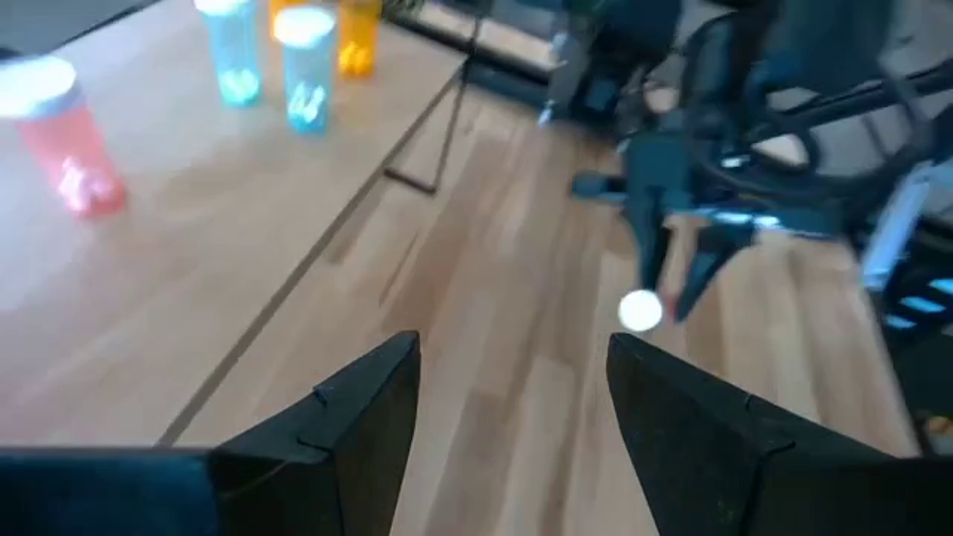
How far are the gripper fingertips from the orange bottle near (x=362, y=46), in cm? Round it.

28 centimeters

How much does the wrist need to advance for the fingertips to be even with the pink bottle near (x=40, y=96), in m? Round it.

0.09 meters

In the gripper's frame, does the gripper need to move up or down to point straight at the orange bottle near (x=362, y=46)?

up

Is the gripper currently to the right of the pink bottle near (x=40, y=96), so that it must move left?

yes

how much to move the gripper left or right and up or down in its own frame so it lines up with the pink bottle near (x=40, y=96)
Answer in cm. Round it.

17 centimeters left, then 6 centimeters up

